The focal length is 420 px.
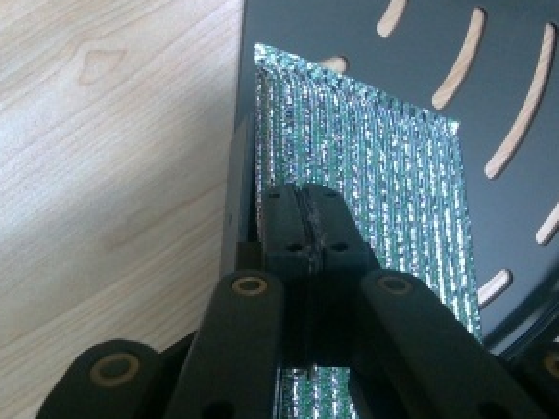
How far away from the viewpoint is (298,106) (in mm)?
140

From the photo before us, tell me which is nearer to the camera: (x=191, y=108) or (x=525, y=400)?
(x=525, y=400)

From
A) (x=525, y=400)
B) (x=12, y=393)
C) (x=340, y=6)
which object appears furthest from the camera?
(x=340, y=6)

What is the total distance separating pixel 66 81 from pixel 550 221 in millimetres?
221

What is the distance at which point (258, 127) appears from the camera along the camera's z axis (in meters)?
0.130

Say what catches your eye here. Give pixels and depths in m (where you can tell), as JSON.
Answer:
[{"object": "slotted dark tray", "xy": [527, 100], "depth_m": 0.203}, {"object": "glittery pouch", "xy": [390, 177]}]

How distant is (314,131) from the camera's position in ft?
0.458

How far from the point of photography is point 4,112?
0.147 meters

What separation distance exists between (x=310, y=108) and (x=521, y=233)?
0.124 metres

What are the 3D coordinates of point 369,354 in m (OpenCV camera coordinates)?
(0.016, 0.025, 0.074)

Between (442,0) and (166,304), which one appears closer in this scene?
(166,304)

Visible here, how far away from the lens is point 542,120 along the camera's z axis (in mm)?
205

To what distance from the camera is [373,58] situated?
0.184m

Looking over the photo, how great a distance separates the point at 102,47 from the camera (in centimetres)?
15.7

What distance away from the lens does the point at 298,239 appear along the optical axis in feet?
0.285

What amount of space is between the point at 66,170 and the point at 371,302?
128 mm

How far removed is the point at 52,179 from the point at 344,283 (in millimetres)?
120

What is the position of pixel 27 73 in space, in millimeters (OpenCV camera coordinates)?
(-94, -51, 150)
